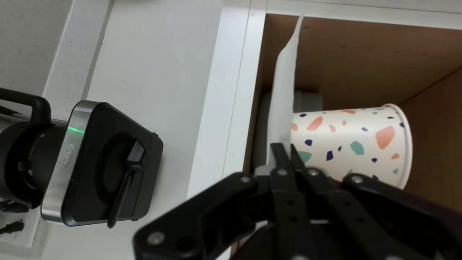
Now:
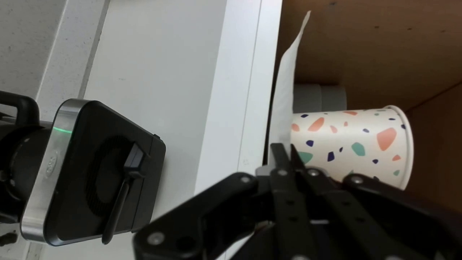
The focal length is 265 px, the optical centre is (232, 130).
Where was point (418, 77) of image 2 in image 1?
[383, 86]
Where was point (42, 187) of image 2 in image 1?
[59, 176]
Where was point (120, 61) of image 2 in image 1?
[122, 64]
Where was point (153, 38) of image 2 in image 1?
[152, 43]
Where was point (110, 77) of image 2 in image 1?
[112, 78]
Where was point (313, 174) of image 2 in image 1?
on the gripper
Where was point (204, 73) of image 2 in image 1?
[200, 76]
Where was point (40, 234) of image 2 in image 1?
[58, 215]
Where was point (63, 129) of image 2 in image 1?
[77, 126]
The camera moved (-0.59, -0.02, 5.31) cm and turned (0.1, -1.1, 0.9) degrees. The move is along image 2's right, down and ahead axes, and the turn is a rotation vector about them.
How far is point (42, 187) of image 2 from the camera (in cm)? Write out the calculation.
Match in image 1: (59, 176)
Lens distortion: small
Corrected for the turn = (59, 176) rotated by (-0.1, 1.1, -0.9) degrees = (67, 179)
Parallax in x = 67 - 42 = 25 px
Pixels from centre = 67 - 232 = -165 px
Depth = (focal length * move right - pixels from centre * move ahead) / parallax = (265 * (-0.59) - (-165) * 5.31) / 25 = (-156.35 - (-876.15)) / 25 = 719.8 / 25 = 28.8 cm
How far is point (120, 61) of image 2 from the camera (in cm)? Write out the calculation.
Match in image 1: (122, 64)
Lens distortion: small
Corrected for the turn = (122, 64) rotated by (-0.1, 1.1, -0.9) degrees = (127, 67)
Parallax in x = 127 - 120 = 7 px, too small to triangulate
Depth by eye ~ 64.1 cm
